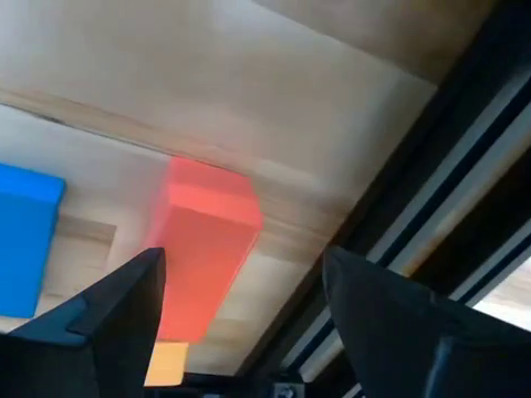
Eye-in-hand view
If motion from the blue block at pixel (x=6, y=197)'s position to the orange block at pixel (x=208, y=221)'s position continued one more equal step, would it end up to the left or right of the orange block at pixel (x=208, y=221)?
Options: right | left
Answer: right
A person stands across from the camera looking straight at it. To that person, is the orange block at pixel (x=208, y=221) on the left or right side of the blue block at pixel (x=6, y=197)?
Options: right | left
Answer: left
